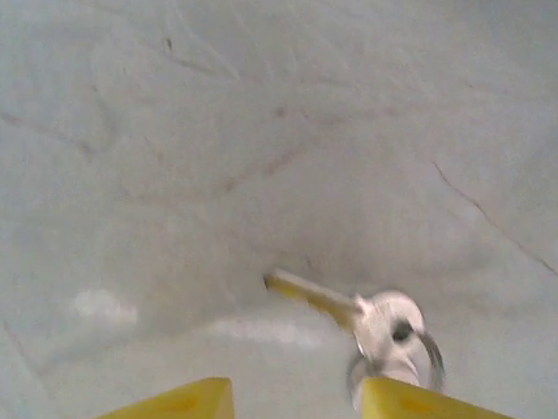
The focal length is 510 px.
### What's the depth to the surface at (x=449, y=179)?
11.1 centimetres

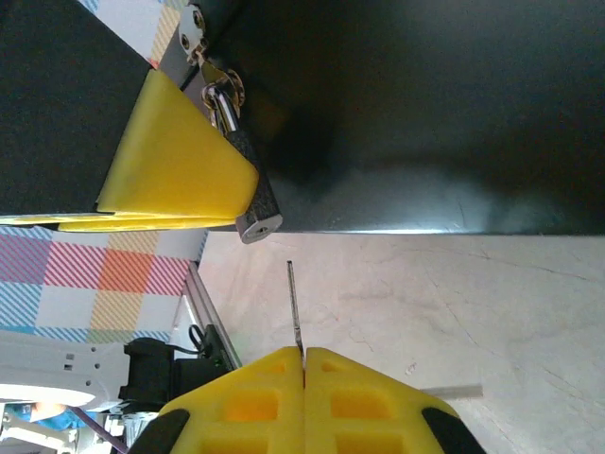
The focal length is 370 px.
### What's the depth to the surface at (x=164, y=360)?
45.9 centimetres

